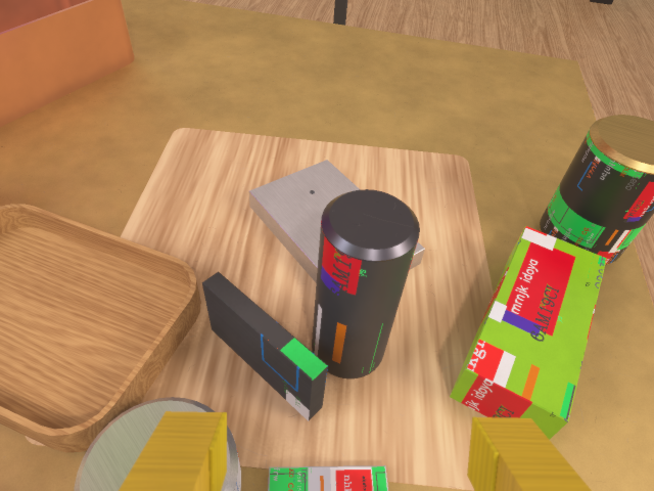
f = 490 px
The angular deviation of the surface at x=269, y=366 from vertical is 0 degrees.
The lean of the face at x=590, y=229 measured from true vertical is 0 degrees.
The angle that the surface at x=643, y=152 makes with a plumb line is 90 degrees.
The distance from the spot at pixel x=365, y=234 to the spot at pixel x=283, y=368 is 10.4 centimeters.
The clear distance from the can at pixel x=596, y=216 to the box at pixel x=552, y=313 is 2.5 centimeters.
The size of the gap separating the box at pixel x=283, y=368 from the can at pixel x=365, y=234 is 2.0 centimeters.
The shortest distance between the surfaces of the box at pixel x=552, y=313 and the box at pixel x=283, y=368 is 8.8 centimeters.
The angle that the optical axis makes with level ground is 48 degrees.
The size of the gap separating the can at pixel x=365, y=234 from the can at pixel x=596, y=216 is 18.8 centimeters.
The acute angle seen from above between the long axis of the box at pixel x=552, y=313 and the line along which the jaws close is 60 degrees.
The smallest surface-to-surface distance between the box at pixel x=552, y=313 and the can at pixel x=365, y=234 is 5.2 centimeters.
